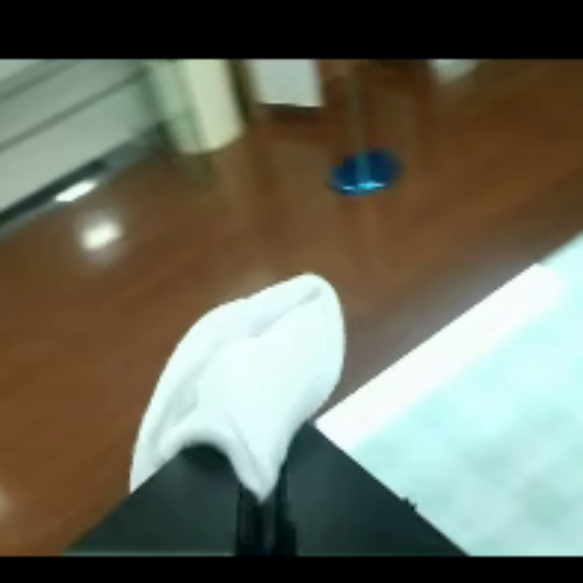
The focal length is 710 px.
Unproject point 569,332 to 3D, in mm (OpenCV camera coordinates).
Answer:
(317, 48, 818)

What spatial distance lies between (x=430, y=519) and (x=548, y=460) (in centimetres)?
13.3

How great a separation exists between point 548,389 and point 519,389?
30 mm

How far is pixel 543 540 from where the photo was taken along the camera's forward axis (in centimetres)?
64.9

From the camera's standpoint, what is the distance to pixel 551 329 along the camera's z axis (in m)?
0.827

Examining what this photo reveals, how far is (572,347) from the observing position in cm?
80.1

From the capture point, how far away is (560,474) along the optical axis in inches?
27.23

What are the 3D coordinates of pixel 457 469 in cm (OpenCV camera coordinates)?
(16.9, 18.1, 72.1)

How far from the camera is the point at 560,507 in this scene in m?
0.668

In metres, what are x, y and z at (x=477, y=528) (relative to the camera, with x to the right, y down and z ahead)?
(0.177, 0.225, 0.671)

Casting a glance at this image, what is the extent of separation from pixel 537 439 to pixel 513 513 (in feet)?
0.292

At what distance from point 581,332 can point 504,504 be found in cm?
24.1

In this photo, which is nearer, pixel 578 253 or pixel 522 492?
pixel 522 492

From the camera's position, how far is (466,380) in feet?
2.628

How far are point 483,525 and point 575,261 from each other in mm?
387

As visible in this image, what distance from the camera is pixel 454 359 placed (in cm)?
82.6

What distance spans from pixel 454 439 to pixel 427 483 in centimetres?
6.0

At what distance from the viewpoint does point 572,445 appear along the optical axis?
2.335 ft

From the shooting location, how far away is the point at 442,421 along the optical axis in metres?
0.767
